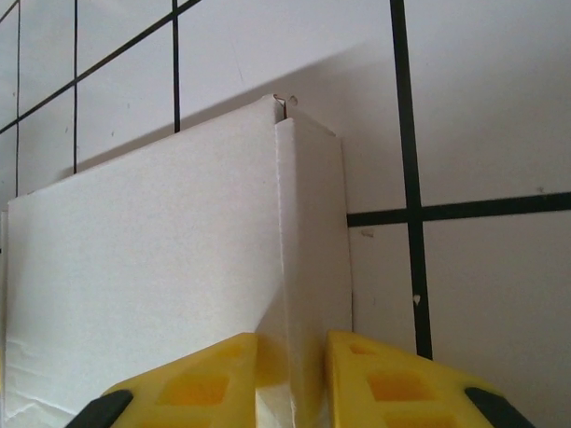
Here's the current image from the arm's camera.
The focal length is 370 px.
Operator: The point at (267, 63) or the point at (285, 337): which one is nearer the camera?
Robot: the point at (285, 337)
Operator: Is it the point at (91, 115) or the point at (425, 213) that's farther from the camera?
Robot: the point at (91, 115)
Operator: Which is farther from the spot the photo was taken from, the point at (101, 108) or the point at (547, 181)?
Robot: the point at (101, 108)
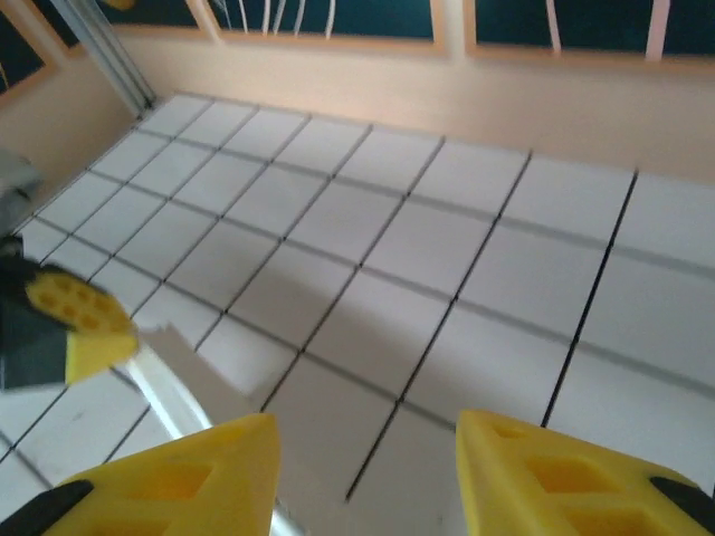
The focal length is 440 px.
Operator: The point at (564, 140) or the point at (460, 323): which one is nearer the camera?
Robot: the point at (460, 323)
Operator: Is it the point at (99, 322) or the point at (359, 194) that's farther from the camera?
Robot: the point at (359, 194)
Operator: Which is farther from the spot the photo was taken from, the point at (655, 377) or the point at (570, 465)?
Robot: the point at (655, 377)
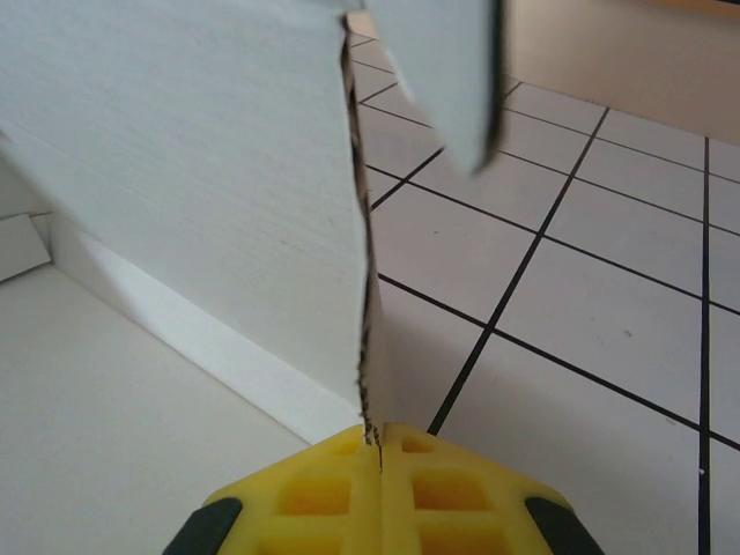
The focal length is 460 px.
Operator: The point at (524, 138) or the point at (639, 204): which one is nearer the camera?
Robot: the point at (639, 204)
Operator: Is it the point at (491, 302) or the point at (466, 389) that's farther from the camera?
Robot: the point at (491, 302)
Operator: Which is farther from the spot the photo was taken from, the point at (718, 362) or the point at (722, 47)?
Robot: the point at (722, 47)
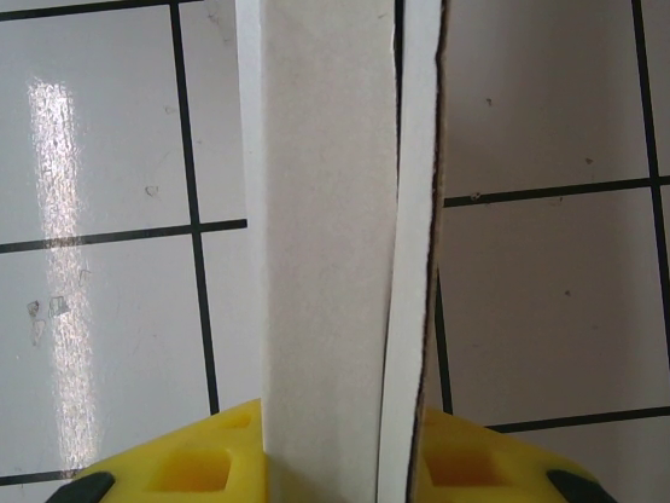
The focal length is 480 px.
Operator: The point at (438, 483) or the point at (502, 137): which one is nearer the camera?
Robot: the point at (438, 483)
